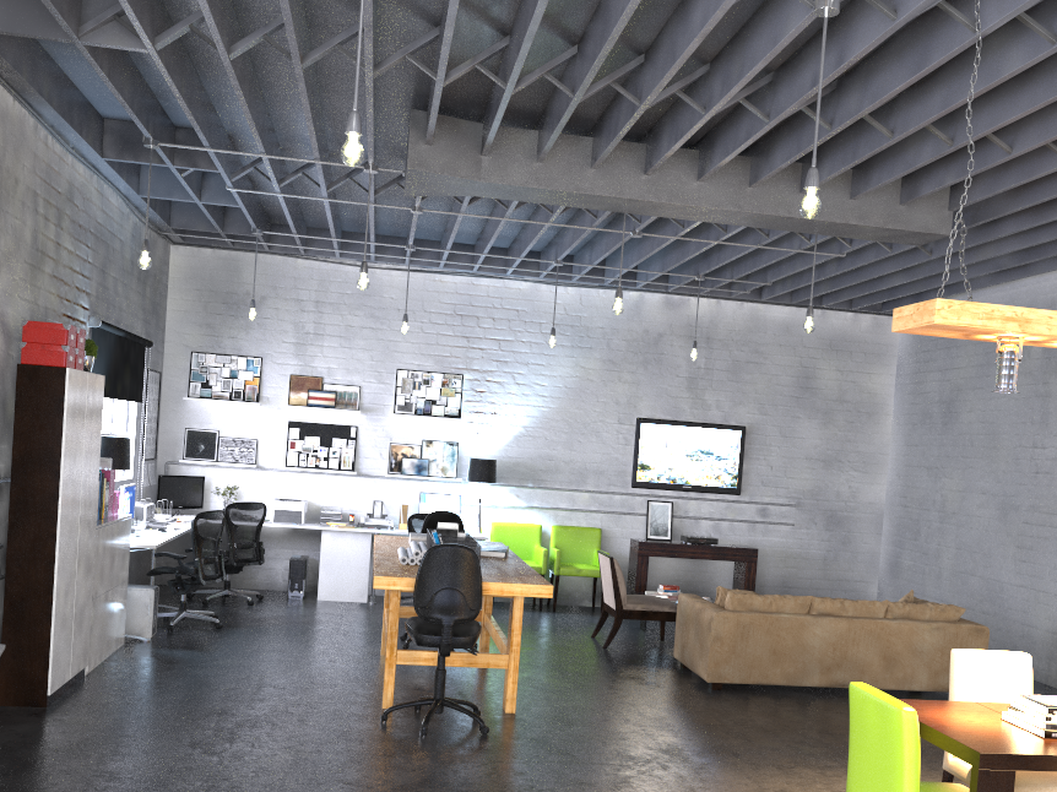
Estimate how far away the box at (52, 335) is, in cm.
655.1
